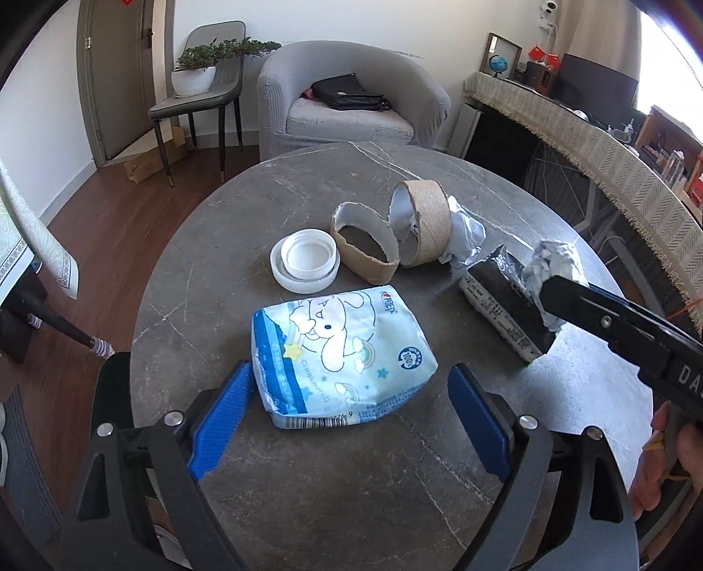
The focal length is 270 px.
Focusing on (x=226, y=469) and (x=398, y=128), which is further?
(x=398, y=128)

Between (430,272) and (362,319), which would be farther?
(430,272)

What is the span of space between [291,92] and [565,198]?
4.697 ft

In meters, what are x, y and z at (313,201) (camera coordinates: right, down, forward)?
(-0.029, -0.072, 0.207)

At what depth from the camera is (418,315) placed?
15.2 cm

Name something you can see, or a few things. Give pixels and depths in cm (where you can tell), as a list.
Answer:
- light-blue tissue pack (341, 352): 11.5 cm
- grey armchair (350, 127): 83.7 cm
- potted plant (198, 77)
- sideboard (593, 145)
- white lid (306, 266): 14.6 cm

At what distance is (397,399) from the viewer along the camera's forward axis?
0.343 ft

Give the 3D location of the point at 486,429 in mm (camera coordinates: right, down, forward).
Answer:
(45, 45, 72)

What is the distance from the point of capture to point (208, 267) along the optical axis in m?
0.15

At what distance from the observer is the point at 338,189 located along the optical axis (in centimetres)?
22.4

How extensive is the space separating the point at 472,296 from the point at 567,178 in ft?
5.00

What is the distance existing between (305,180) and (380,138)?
82.2cm

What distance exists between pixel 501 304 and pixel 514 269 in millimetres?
36

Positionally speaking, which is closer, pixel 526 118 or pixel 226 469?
pixel 226 469

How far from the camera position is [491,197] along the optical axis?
10.55 inches

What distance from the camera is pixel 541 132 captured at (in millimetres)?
736

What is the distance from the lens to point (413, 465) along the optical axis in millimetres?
101

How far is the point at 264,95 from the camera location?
0.69 m
